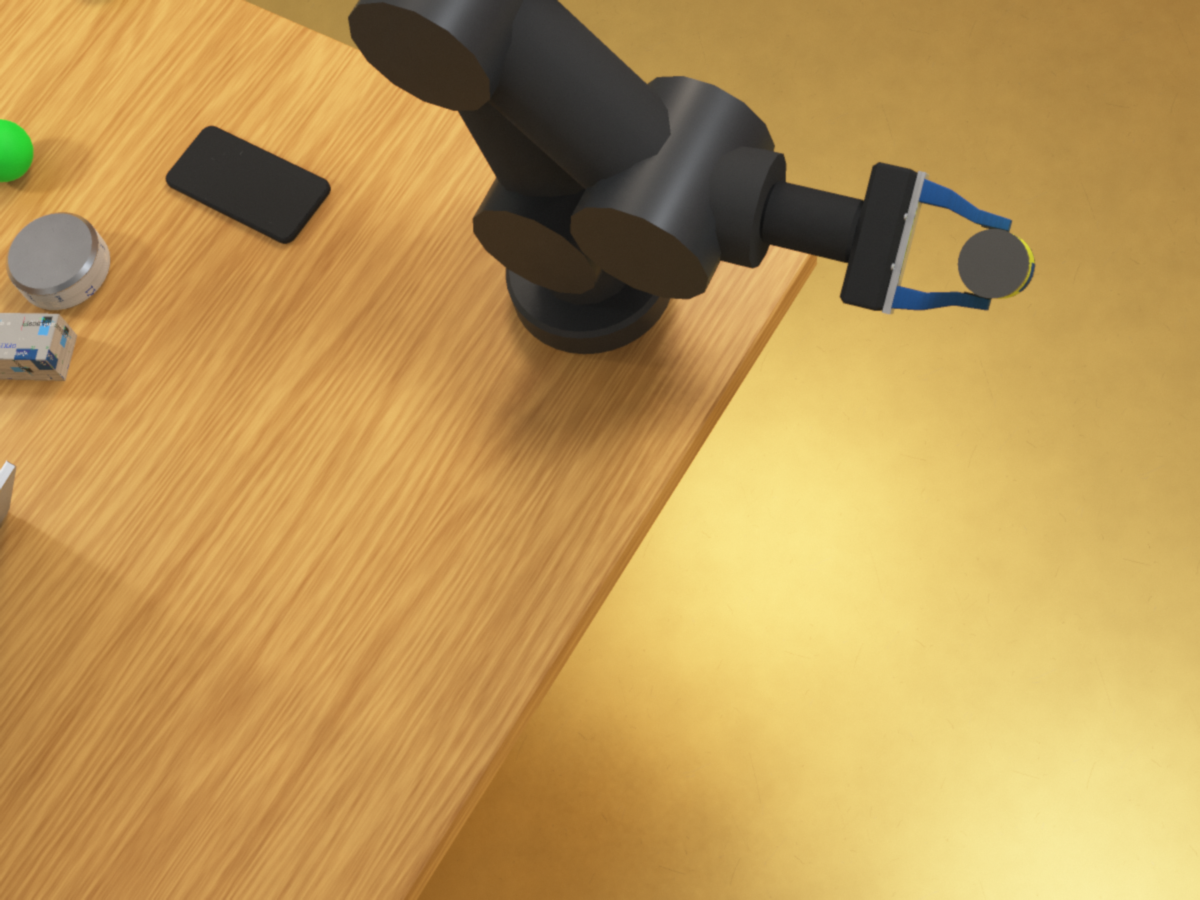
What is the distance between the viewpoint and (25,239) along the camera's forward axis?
153.7 centimetres

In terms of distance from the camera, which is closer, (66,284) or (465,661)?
(465,661)

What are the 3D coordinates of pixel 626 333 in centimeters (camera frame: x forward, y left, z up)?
(142.1, -2.2, 9.5)

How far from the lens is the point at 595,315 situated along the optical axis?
141.6 centimetres

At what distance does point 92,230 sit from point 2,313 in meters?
0.106

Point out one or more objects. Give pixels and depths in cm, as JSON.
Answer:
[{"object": "bottle", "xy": [996, 264], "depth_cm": 110.8}, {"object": "phone", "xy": [248, 184], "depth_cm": 156.0}]

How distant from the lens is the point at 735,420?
88.87 inches

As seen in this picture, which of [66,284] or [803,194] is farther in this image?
[66,284]

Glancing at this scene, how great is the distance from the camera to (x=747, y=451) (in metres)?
2.236

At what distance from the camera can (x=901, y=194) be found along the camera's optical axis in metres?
1.157

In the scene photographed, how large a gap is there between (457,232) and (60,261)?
1.139 ft

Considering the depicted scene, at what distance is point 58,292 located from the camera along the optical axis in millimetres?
1513

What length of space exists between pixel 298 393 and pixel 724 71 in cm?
122.1

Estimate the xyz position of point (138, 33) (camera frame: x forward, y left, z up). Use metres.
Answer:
(1.667, 0.441, 0.398)

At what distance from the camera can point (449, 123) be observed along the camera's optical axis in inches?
61.63

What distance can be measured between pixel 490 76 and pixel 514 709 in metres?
0.477

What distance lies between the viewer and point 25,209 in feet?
5.236

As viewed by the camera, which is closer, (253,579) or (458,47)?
(458,47)
